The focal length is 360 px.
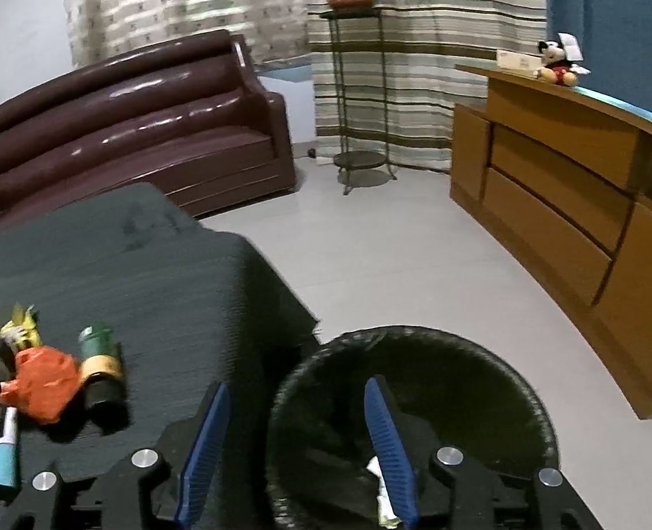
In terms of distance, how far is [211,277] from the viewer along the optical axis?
0.23 metres

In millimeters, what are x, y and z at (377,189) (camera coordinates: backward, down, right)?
(-1780, -391, 265)

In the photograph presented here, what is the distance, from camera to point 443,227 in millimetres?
1433

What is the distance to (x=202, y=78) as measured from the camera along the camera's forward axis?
1772 mm

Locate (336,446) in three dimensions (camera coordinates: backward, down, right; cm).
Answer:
(-30.4, 17.1, 1.2)

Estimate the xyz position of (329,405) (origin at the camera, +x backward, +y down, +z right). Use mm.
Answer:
(-301, 126, 4)

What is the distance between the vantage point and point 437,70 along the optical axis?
1.60 metres

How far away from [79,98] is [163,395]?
85.22 inches

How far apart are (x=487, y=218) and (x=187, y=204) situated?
134.2 centimetres

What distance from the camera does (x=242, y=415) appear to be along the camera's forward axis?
0.18 m

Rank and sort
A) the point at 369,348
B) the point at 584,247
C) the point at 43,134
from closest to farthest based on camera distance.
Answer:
the point at 369,348 < the point at 584,247 < the point at 43,134

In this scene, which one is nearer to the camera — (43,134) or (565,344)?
(565,344)

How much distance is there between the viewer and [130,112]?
1.67 m

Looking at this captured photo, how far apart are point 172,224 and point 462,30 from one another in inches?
68.47

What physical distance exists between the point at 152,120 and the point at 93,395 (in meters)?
1.99

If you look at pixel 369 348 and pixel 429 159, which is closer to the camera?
pixel 369 348

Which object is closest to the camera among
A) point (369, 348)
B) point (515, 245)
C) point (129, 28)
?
point (369, 348)

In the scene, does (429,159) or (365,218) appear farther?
(429,159)

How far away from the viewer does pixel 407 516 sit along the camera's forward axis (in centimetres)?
6.0

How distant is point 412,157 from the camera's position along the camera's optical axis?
1.93 m

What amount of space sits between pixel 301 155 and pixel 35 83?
77.16 inches

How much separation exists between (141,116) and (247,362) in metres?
2.04

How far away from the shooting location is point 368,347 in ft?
1.01
